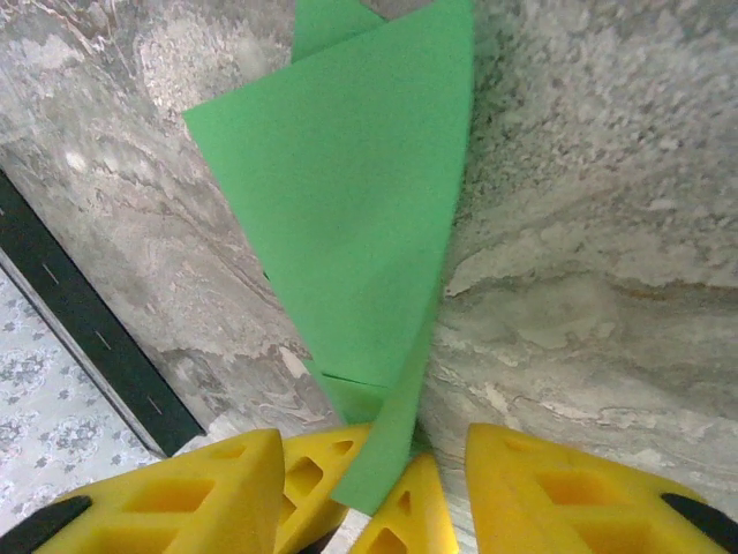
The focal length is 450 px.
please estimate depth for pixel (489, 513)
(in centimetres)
7.8 centimetres
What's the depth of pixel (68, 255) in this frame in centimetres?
43.8 centimetres
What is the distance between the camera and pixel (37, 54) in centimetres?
20.4 centimetres
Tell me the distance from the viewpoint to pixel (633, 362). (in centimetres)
8.6 centimetres
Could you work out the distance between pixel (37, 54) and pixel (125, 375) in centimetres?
31.5 centimetres
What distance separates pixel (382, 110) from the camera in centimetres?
8.5 centimetres
